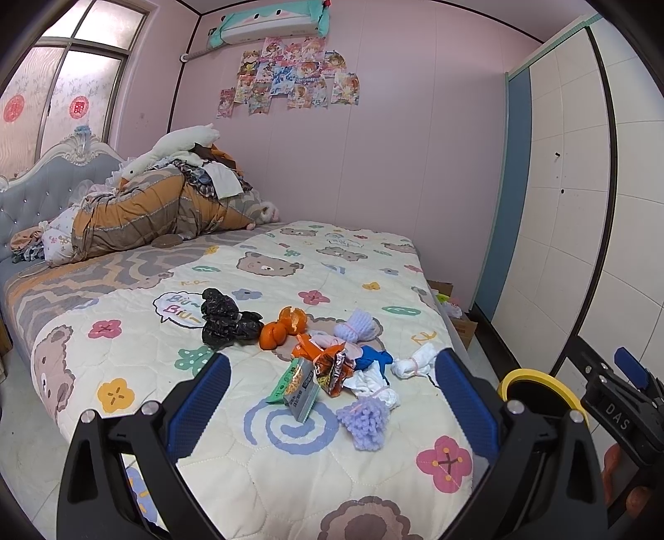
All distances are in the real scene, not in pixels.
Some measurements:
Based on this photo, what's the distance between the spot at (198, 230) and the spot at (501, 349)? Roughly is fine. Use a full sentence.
The spot at (198, 230) and the spot at (501, 349) are 6 ft apart.
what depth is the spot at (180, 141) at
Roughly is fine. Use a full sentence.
The distance from the camera to the spot at (180, 141) comes out to 4 ft.
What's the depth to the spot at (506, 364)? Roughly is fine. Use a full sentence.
Judging by eye, the spot at (506, 364) is 4 ft from the camera.
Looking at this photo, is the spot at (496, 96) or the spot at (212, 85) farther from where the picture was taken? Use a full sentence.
Between the spot at (496, 96) and the spot at (212, 85), the object deeper in the scene is the spot at (212, 85).
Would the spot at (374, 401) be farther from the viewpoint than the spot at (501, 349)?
No
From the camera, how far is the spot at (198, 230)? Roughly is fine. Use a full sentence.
The depth of the spot at (198, 230) is 4 ft.
